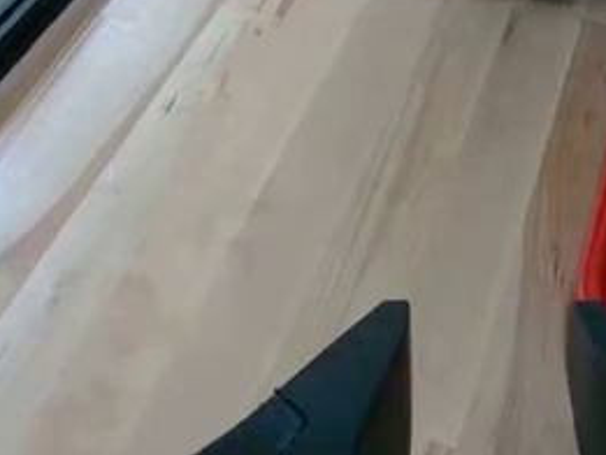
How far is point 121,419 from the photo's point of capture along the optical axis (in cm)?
34.1

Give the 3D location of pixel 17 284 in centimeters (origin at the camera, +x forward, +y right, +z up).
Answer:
(39.0, -13.5, -2.7)

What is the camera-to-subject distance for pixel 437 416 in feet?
1.04

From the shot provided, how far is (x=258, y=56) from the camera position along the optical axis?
0.46 metres

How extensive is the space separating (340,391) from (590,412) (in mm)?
38

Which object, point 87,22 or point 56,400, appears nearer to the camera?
point 56,400

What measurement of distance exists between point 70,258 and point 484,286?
0.20 meters

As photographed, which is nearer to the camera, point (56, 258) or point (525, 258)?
point (525, 258)

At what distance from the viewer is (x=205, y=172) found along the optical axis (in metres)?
0.41

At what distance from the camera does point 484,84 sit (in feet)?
1.37

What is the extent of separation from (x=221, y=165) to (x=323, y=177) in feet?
0.18

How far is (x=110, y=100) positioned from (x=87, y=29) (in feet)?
0.23

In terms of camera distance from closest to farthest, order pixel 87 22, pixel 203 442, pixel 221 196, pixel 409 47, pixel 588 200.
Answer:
pixel 203 442
pixel 588 200
pixel 221 196
pixel 409 47
pixel 87 22

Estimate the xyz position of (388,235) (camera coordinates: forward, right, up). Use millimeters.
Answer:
(371, 43, -4)

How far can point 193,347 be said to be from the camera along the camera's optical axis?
13.97 inches

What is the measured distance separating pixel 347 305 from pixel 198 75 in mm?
180

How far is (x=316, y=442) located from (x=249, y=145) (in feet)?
1.18

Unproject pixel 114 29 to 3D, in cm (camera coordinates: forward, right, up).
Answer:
(48.9, -11.4, 12.4)

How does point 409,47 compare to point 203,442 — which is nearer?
point 203,442

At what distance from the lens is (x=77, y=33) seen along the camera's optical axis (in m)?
0.49

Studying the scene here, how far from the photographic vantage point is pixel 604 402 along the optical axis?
87mm

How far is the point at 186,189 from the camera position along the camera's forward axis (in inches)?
16.04

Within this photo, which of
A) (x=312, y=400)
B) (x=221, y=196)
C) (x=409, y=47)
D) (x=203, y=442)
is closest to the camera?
(x=312, y=400)
